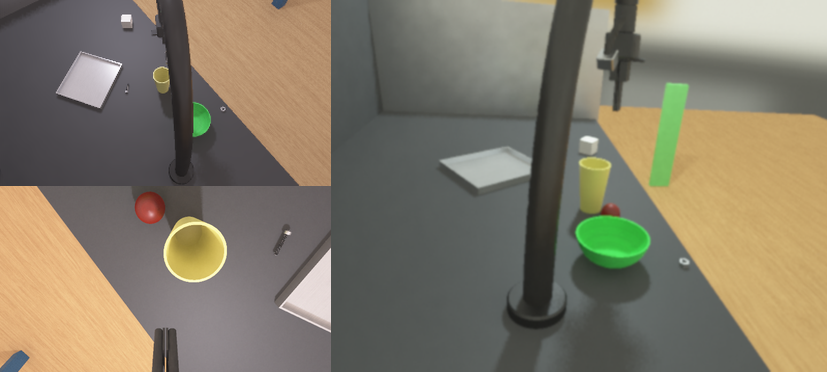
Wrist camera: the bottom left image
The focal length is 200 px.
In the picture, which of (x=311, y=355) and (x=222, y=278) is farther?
(x=311, y=355)

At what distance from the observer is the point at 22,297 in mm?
1353

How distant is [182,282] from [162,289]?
0.039 meters

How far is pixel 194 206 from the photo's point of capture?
30.4cm

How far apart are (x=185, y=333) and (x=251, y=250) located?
0.199 meters

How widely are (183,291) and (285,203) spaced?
207 millimetres

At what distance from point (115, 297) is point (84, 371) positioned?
30.10 inches

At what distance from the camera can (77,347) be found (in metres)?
1.523

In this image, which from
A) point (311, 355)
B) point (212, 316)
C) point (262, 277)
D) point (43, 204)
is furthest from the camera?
point (43, 204)

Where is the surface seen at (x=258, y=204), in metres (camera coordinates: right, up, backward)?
(0.137, 0.110, -0.300)

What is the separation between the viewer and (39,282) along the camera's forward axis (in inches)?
51.24

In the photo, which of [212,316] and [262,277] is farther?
[212,316]

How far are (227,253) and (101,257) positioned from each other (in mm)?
211

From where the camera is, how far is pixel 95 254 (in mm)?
342

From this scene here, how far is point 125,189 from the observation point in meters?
0.298

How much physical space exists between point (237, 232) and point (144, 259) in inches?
6.12

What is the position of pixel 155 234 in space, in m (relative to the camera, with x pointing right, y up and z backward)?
(-0.016, 0.070, -0.324)

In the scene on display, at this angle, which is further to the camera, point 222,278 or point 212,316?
point 212,316

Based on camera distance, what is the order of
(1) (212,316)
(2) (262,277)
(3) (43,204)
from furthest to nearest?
(3) (43,204), (1) (212,316), (2) (262,277)

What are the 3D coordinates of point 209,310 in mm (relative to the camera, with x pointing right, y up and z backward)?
(83, -60, -380)

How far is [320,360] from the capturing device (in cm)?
42.2

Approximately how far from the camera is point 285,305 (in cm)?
36.6

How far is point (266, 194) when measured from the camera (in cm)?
29.4
